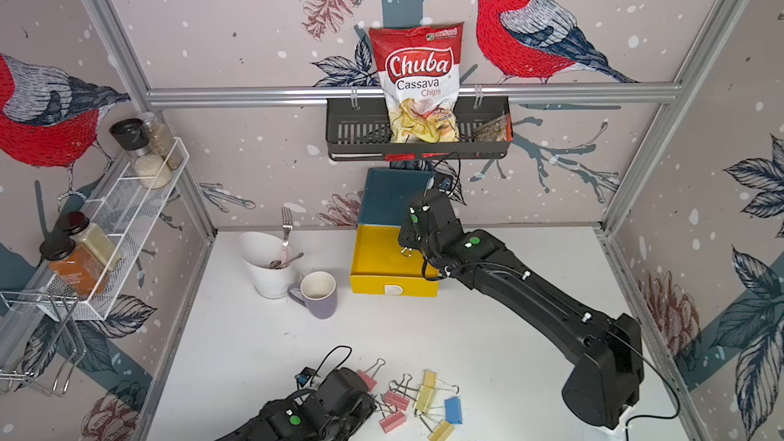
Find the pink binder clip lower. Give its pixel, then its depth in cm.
(387, 423), 86.1 cm
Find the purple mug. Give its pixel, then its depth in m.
(318, 290), 1.015 m
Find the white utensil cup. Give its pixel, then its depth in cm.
(262, 253), 105.3 cm
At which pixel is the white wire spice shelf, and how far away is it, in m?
(132, 194), 0.865 m
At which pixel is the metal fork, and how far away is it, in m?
(287, 215), 1.040 m
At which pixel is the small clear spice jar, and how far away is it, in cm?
(164, 145), 87.4 cm
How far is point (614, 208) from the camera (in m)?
1.21
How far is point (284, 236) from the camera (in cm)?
104.6
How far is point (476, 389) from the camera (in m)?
0.91
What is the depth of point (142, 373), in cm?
95.8
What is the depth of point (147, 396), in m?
0.96
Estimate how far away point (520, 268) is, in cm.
58.8
